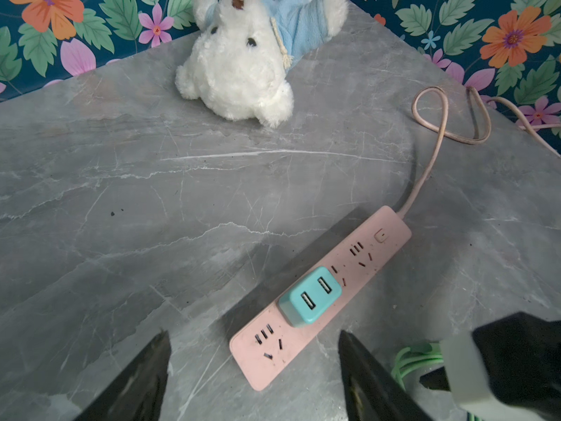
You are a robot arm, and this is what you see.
The length of the teal adapter is about 4.9 centimeters.
The teal adapter is at a depth of 17.7 centimeters.
The z-distance from the camera to the pink power strip is 25.5 centimeters.
Measured point to point, the teal adapter at [309, 295] and the pink power strip at [388, 247] are 13.0 centimeters apart.
